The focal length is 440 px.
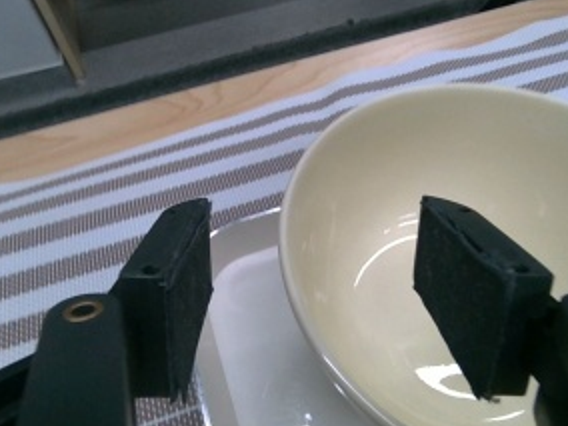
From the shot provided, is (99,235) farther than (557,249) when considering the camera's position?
Yes

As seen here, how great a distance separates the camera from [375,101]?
0.478 feet

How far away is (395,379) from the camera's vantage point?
161mm

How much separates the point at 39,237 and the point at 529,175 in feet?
0.69

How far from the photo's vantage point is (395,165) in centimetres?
15.7

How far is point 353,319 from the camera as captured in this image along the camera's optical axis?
174 millimetres

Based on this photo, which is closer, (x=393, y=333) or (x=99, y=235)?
(x=393, y=333)

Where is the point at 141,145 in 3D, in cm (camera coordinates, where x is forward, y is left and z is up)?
(26.1, 8.7, 4.1)

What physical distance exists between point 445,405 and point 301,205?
0.09 metres

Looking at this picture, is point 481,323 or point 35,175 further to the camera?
point 35,175

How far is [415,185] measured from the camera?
165 millimetres

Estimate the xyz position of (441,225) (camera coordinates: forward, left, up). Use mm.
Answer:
(90, -32, -2)

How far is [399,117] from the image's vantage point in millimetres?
149

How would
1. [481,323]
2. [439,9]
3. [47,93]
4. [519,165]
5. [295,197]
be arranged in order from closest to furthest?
[481,323]
[295,197]
[519,165]
[47,93]
[439,9]

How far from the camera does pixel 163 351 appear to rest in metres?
0.07

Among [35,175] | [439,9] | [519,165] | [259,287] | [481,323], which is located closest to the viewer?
[481,323]

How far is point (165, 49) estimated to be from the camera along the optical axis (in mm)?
1293

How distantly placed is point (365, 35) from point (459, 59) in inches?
44.33

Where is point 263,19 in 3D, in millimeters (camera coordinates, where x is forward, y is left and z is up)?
(1369, 67, 619)

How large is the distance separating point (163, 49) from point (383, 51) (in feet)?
3.76

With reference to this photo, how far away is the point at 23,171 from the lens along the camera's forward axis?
25.3cm

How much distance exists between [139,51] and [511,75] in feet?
4.11

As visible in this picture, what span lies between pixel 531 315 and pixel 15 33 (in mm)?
1319
